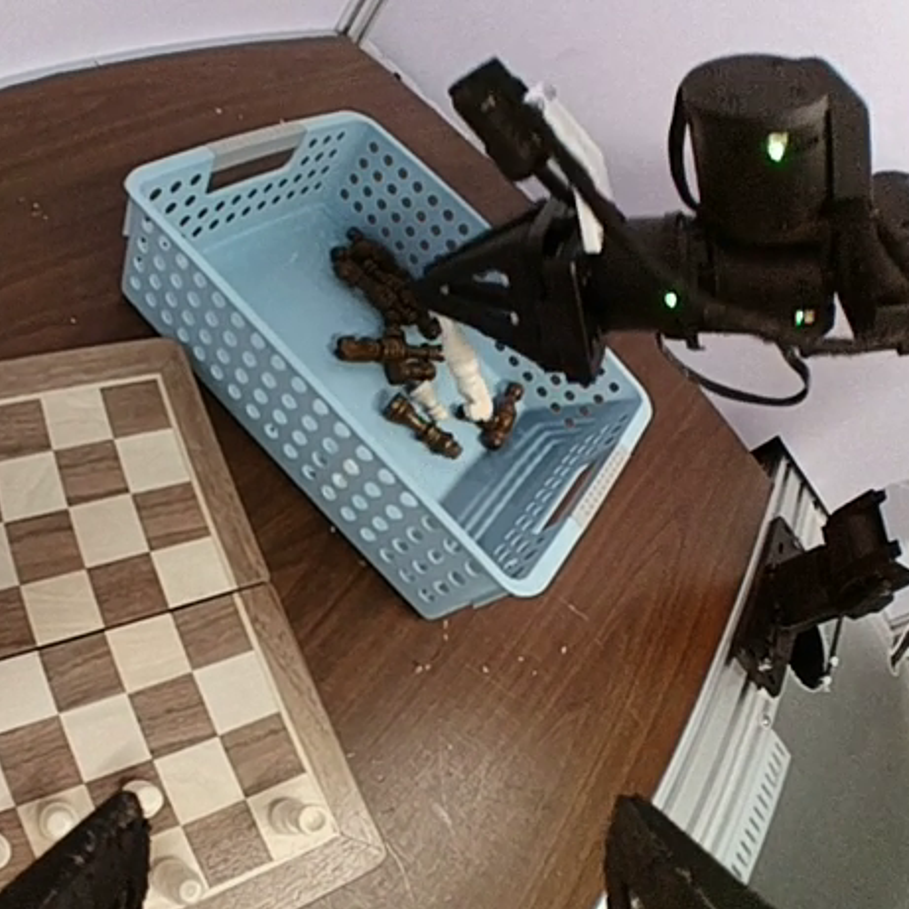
Is the light-blue basket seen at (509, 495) less than 27 inches from where the fingers end?
Yes.
Does the board seen at (2, 608) lie on the left-hand or right-hand side of the gripper?
Left.
Would moving the gripper 4 inches in its pointing direction leave it still before the board seen at (2, 608)?
Yes.
